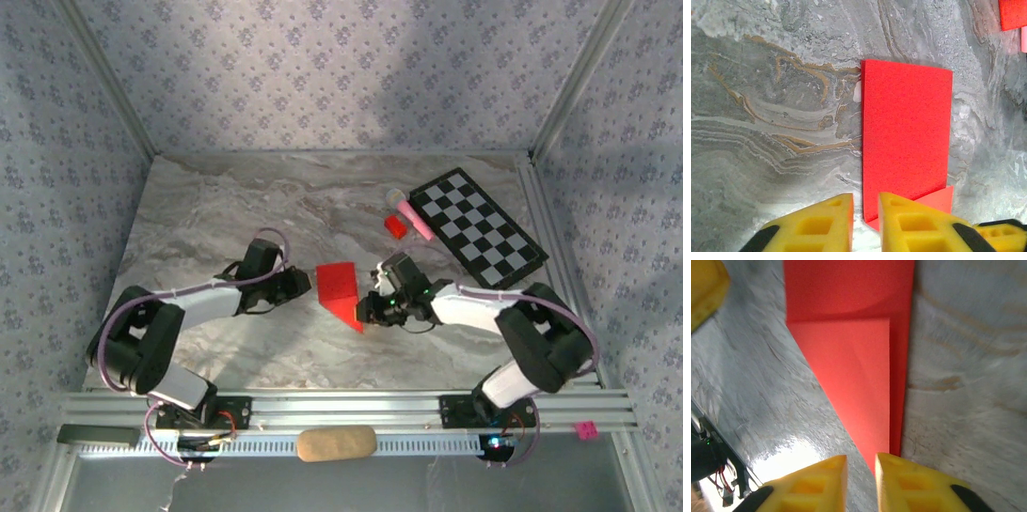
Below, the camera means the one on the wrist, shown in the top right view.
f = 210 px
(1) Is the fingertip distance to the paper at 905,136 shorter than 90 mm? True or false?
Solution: True.
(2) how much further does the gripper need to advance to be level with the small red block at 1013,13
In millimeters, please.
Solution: Close to 201 mm.
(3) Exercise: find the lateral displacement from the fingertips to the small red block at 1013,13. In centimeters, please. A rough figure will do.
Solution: Estimate: 17 cm right.
